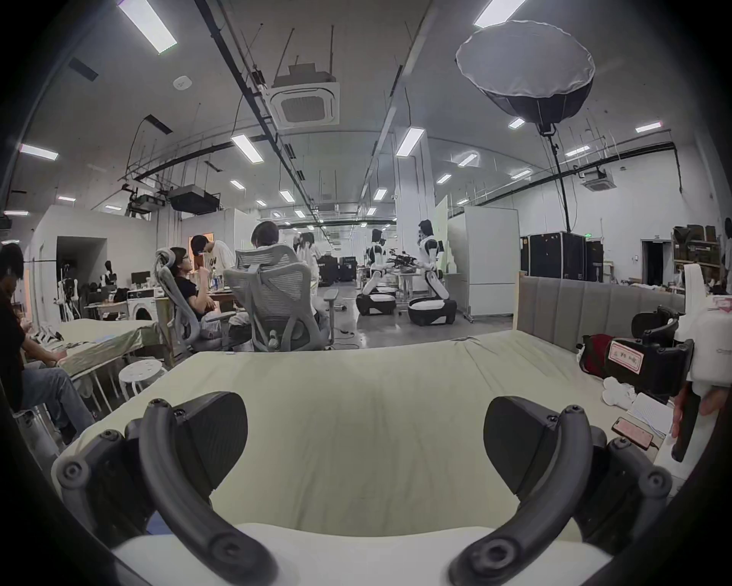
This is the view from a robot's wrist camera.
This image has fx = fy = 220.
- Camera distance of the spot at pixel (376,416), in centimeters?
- around 56.9 cm
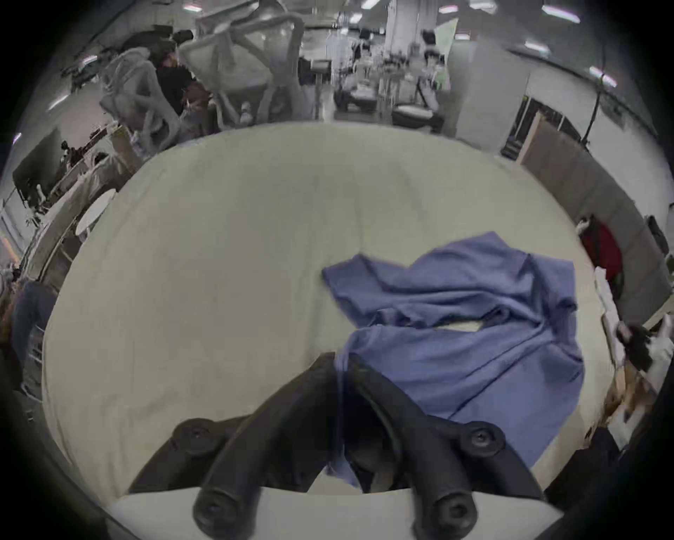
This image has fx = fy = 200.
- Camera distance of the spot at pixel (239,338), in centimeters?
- around 20.6 cm
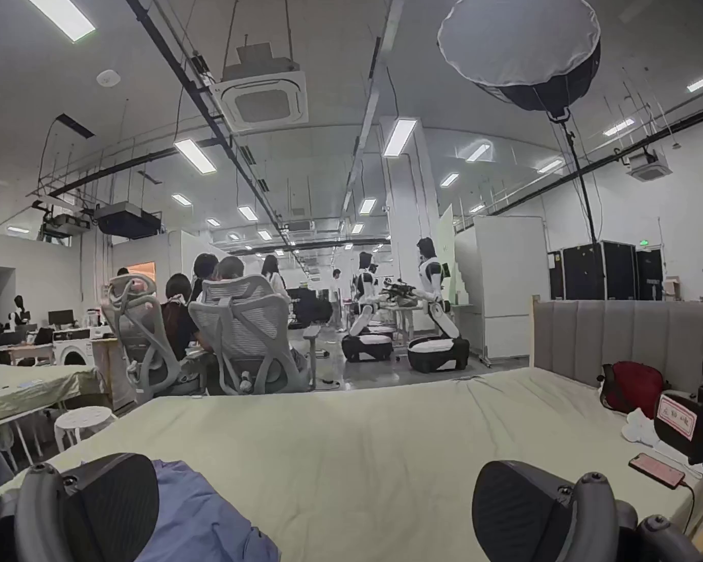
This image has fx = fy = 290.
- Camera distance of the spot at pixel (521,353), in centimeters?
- around 317.0 cm
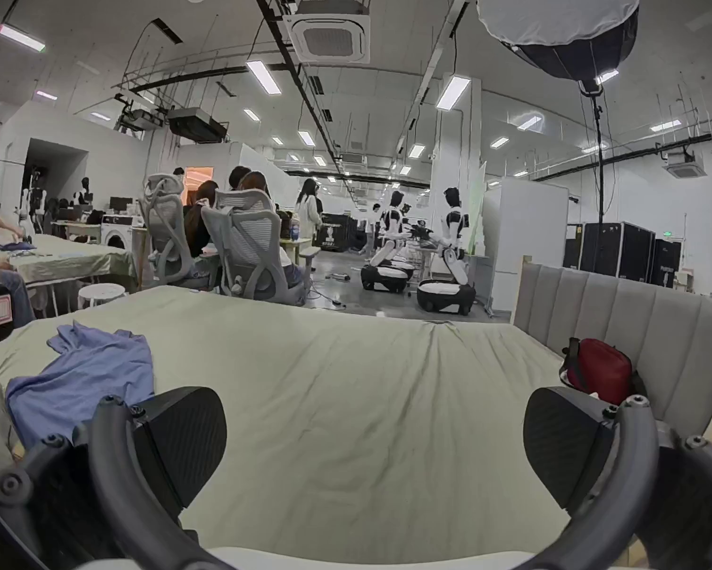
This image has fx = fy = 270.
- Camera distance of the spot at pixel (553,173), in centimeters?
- around 635.4 cm
